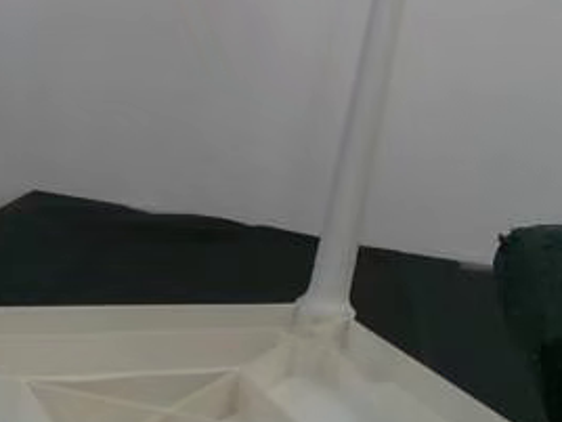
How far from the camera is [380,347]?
626 millimetres

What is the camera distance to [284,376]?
610 mm

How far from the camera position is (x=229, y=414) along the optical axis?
21.02 inches

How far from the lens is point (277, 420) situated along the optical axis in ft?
1.70

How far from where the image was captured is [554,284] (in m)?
0.09

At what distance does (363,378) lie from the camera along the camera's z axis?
619 millimetres

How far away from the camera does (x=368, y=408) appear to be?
1.921 ft

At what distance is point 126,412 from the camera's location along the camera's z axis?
46.8 cm

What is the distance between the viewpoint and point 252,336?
0.61 meters
